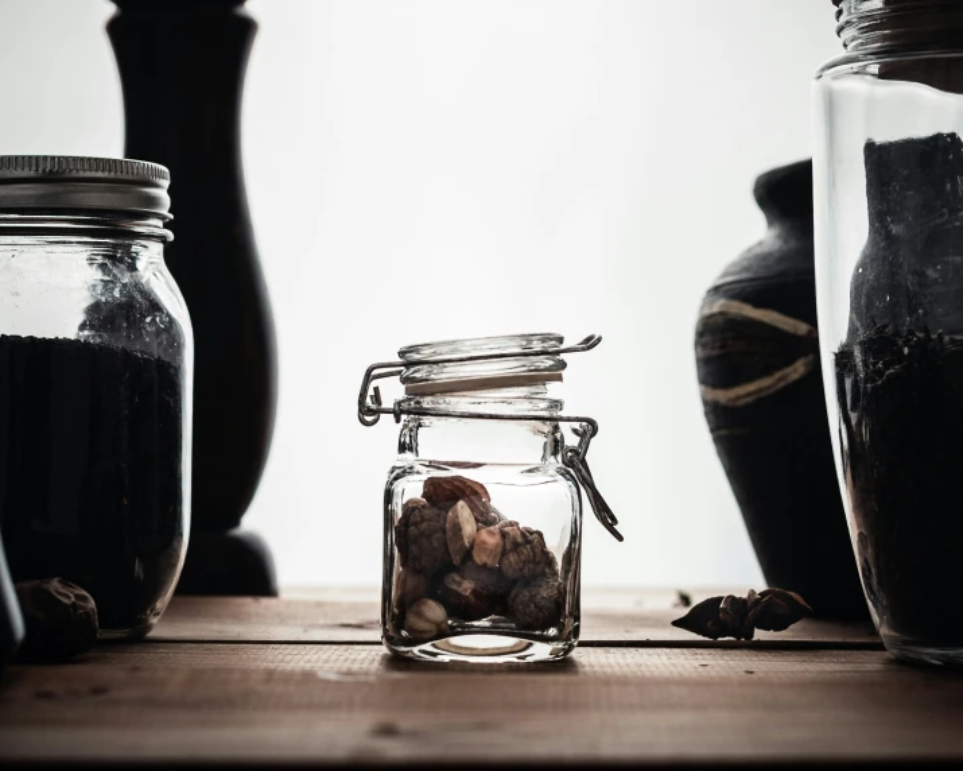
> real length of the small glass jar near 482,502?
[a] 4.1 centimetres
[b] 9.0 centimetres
[b]
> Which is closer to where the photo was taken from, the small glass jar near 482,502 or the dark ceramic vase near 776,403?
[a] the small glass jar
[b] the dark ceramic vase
[a]
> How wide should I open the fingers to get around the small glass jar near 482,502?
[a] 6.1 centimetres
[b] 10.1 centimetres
[a]
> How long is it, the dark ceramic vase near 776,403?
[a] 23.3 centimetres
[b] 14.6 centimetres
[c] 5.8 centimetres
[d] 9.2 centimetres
[b]
